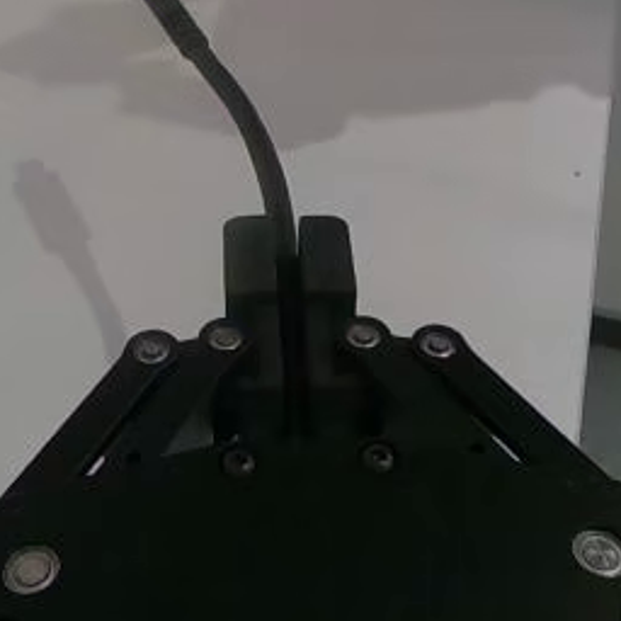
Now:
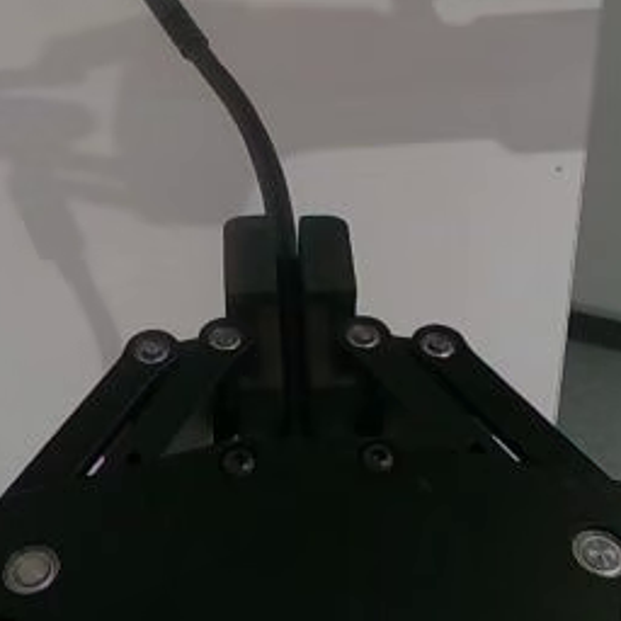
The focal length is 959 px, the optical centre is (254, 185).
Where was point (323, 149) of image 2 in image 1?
[333, 150]
